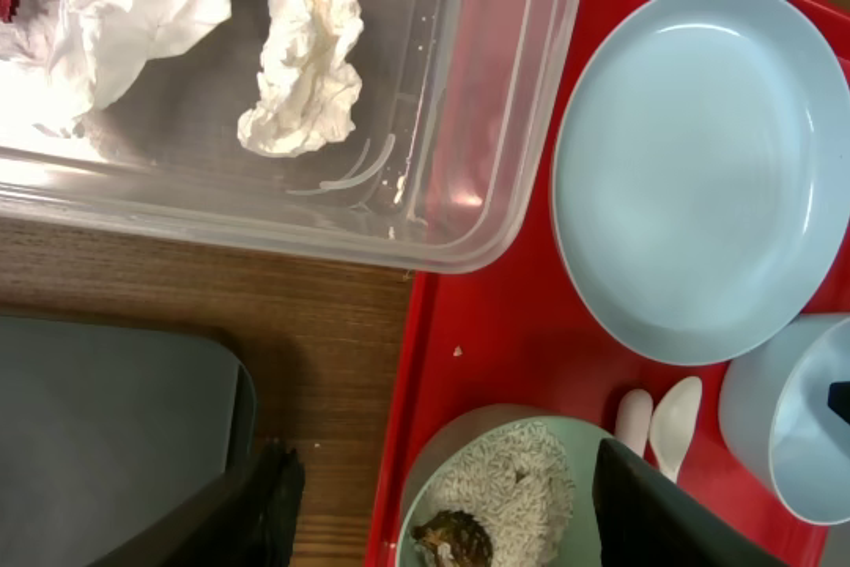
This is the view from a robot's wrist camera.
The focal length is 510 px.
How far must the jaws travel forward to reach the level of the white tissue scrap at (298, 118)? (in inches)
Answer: 5.0
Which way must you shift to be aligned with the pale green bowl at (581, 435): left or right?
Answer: right
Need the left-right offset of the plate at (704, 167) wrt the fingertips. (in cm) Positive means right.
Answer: +13.4
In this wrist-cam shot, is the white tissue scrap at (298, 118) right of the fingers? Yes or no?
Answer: no
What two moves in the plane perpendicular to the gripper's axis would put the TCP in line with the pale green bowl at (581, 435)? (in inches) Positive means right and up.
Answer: [+2.5, -3.8]
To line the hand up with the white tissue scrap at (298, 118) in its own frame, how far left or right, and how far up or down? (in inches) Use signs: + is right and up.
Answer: [-2.2, +1.8]
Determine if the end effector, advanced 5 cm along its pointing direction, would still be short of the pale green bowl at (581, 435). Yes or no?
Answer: yes
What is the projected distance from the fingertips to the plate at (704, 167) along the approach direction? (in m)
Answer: 0.195
